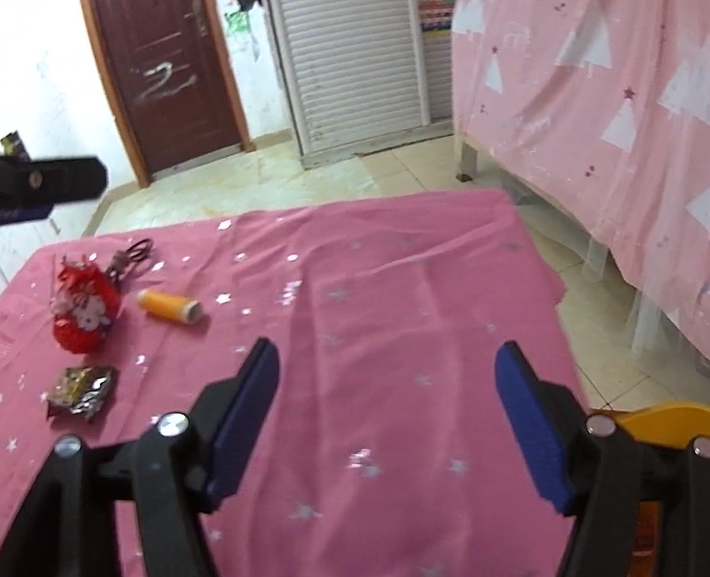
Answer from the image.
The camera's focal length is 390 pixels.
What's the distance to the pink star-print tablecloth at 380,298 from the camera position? 24.2 centimeters
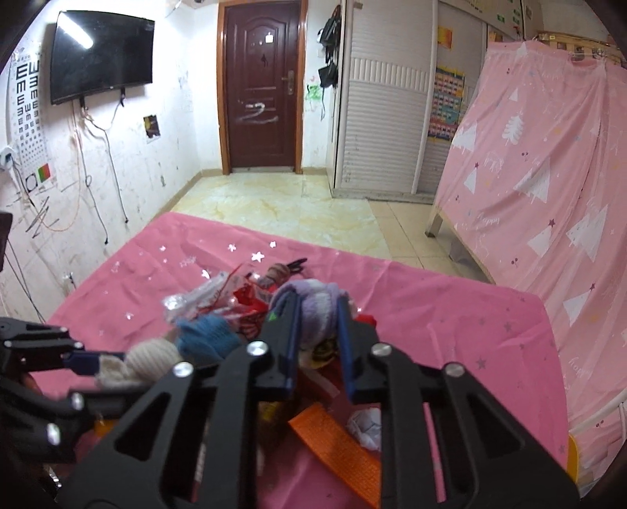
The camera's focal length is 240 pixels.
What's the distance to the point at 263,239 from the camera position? 29.2 centimeters
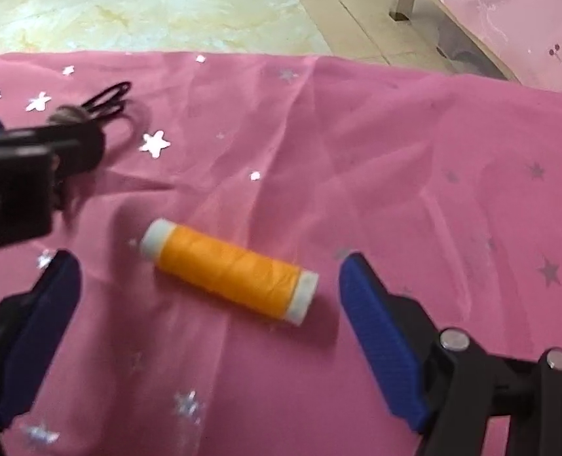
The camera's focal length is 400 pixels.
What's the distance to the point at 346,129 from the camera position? 17.1 centimeters
